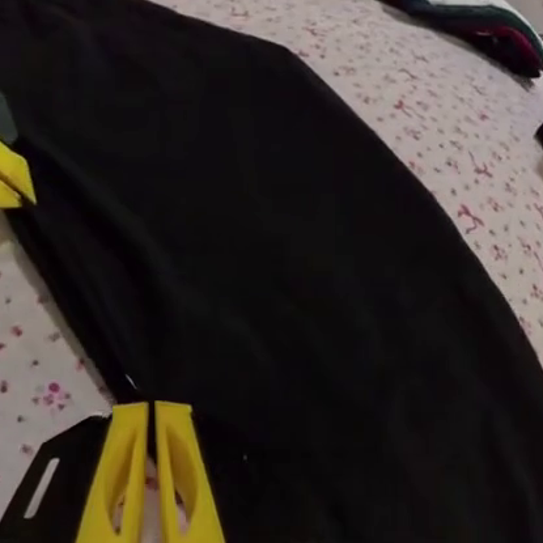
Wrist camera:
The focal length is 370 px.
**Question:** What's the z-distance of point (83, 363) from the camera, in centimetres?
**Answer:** around 17.4 centimetres

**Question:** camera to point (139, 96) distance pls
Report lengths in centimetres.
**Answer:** around 27.4 centimetres

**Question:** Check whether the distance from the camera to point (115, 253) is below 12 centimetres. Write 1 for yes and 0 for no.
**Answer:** 0

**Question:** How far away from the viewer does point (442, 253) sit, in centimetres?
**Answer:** around 26.1 centimetres

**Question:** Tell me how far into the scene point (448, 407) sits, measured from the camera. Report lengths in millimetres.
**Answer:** around 212 millimetres

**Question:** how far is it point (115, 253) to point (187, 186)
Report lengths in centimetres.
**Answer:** around 6.5 centimetres

